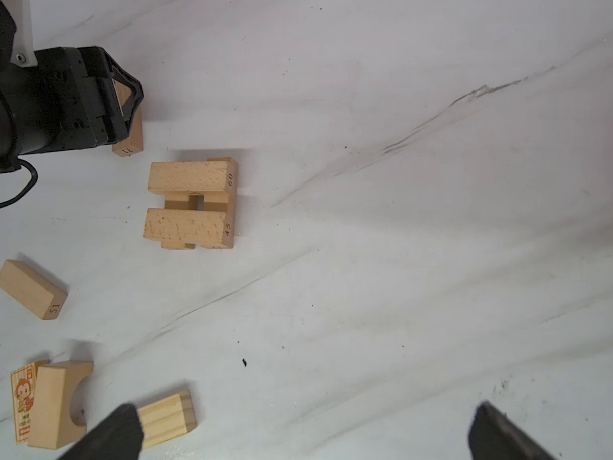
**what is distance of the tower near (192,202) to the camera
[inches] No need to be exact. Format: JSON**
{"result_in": 12}

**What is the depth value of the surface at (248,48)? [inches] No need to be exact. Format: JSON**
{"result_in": 13}

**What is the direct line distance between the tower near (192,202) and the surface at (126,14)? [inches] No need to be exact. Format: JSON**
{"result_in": 9}

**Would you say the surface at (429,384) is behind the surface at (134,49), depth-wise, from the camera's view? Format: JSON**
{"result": false}

